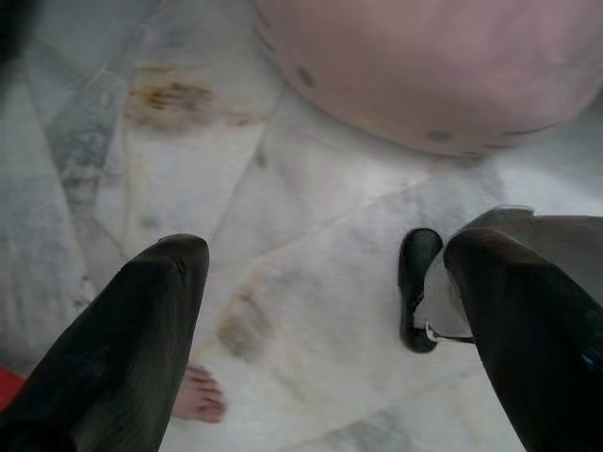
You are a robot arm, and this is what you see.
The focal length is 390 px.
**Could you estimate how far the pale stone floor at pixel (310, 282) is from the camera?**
614 mm

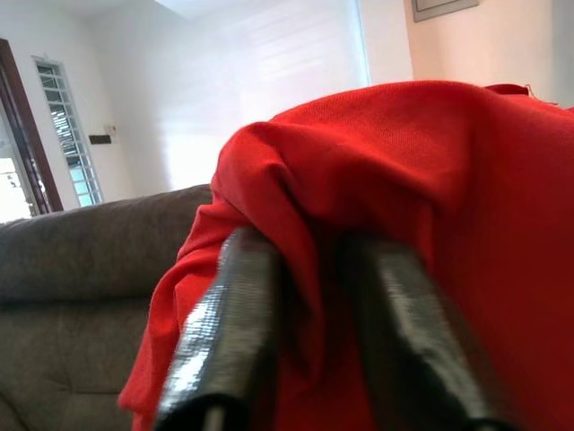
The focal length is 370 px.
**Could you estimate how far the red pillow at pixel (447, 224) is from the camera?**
86 mm

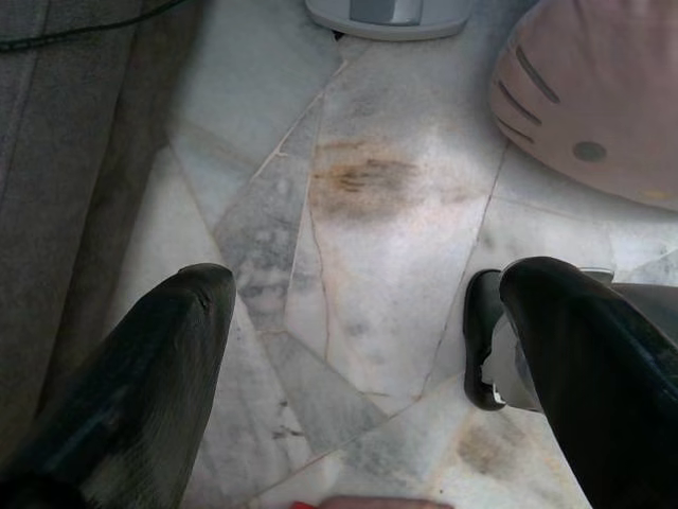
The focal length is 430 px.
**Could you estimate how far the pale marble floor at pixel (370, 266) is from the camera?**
598 mm

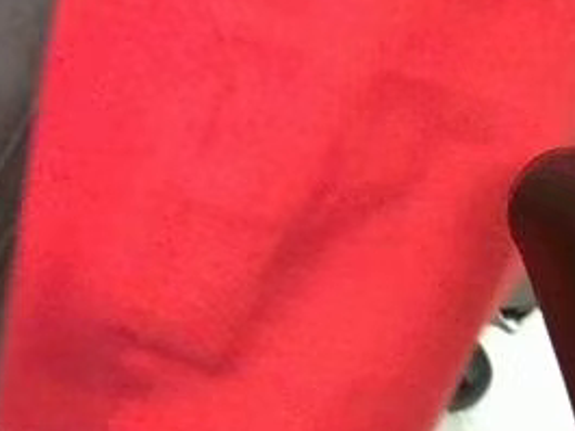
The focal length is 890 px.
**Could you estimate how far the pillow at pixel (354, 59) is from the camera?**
95 mm

